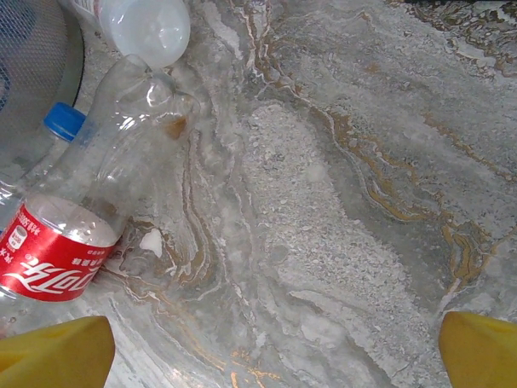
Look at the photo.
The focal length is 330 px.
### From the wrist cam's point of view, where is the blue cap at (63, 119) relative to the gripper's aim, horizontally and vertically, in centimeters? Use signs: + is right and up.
-15.3, +2.6

